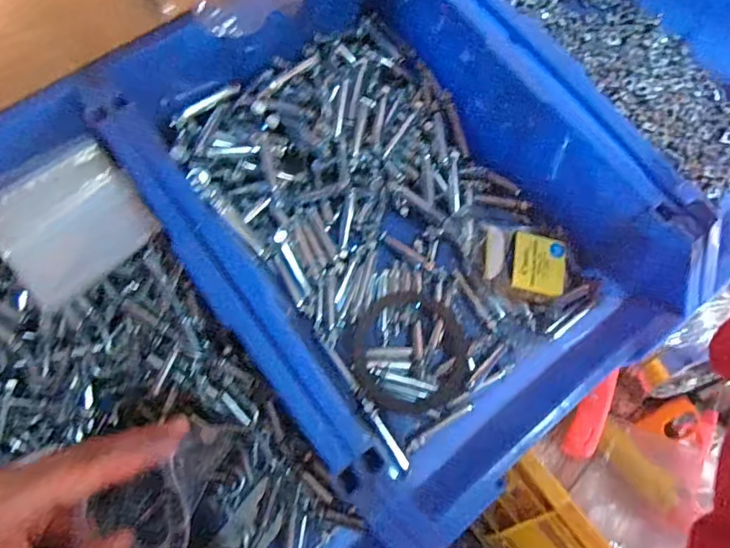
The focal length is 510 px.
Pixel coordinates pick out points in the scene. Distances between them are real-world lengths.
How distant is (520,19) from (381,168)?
18.8 centimetres

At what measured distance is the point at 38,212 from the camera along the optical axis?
438 mm

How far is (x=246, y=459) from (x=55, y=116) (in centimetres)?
32.0

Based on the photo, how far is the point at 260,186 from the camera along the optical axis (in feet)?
1.654

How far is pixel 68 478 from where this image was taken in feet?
0.928

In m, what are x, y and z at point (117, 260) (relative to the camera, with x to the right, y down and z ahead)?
(-0.213, -0.015, 0.461)

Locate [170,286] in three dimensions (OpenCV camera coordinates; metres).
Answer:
(-0.162, 0.008, 0.445)

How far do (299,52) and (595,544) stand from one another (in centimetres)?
52.9

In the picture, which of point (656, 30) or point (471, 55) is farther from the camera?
point (656, 30)

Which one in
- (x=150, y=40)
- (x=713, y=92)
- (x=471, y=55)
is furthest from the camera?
(x=713, y=92)

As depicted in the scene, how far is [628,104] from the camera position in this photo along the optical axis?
21.64 inches

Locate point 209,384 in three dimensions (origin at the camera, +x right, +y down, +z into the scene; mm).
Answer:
(-130, 91, 458)

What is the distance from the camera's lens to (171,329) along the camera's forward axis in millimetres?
452

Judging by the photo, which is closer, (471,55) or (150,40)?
(150,40)

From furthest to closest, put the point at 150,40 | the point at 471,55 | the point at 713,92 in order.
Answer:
the point at 713,92 → the point at 471,55 → the point at 150,40

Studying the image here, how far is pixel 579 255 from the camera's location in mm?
497

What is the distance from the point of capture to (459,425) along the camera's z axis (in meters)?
0.471

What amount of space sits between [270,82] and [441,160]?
0.185 meters

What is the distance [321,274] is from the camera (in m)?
0.496

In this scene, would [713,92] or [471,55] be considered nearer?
[471,55]

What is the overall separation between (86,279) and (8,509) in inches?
8.90

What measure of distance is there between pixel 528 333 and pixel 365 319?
15.8cm

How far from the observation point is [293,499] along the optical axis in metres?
0.464
